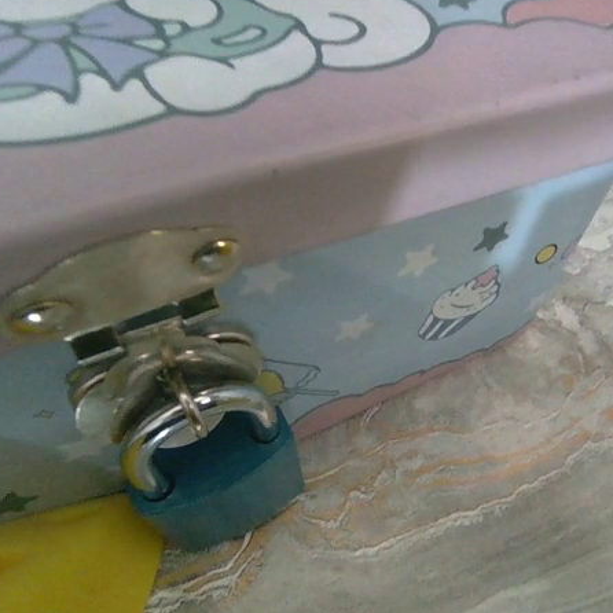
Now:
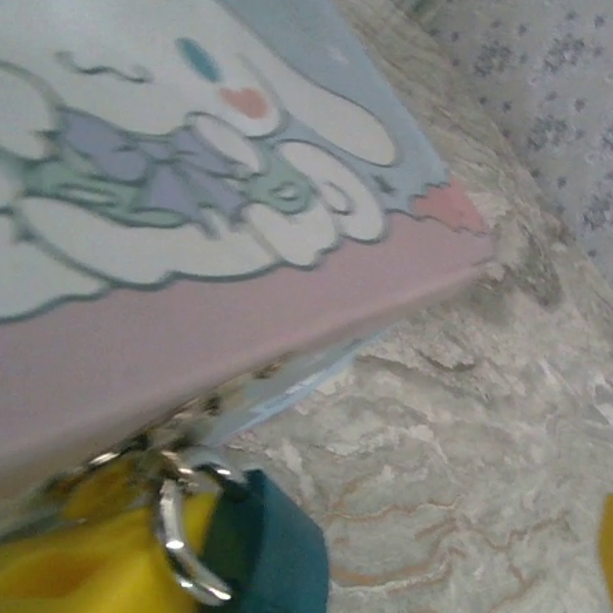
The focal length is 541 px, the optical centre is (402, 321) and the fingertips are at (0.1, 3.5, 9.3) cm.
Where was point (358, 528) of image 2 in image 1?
out of view
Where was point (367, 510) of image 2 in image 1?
out of view
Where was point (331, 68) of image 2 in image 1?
out of view
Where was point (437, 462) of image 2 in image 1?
out of view
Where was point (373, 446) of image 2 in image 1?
out of view
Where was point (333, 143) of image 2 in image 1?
out of view
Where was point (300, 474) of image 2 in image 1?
[578, 332]
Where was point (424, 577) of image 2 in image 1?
out of view
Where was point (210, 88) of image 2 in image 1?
out of view
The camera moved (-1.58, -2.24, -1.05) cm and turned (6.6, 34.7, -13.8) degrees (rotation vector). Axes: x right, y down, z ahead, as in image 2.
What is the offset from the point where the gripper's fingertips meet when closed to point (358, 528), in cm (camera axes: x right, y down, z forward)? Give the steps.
In image 1: out of view, so can't triangulate
Estimated depth ~ 14.9 cm
Right of the camera = (x - centre x) * depth / focal length = (358 - 402) * 14.9 / 541 = -1.2 cm
Down from the camera = (y - centre y) * depth / focal length = (528 - 321) * 14.9 / 541 = 5.7 cm
From the fingertips = (right, down, depth) - fingertips = (-1.2, 5.7, 14.9) - (0.1, 3.5, 9.3) = (-1.3, 2.2, 5.6) cm
Between the fingers? no
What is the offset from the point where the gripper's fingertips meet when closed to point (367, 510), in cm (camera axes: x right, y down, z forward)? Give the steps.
In image 1: out of view, so can't triangulate
Estimated depth ~ 15.5 cm
Right of the camera = (x - centre x) * depth / focal length = (367 - 402) * 15.5 / 541 = -1.0 cm
Down from the camera = (y - centre y) * depth / focal length = (510 - 321) * 15.5 / 541 = 5.4 cm
From the fingertips = (right, down, depth) - fingertips = (-1.0, 5.4, 15.5) - (0.1, 3.5, 9.3) = (-1.1, 1.9, 6.2) cm
Between the fingers? no
